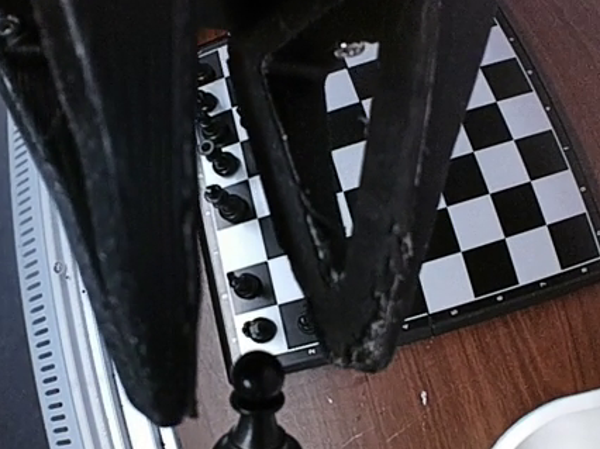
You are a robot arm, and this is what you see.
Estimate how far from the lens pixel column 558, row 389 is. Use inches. 10.9 in
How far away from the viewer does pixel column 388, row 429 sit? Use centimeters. 29.7 cm
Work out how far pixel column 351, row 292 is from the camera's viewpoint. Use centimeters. 7.2 cm
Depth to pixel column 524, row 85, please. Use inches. 12.5 in
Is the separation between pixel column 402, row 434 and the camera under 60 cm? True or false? true
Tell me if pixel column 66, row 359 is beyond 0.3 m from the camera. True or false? true
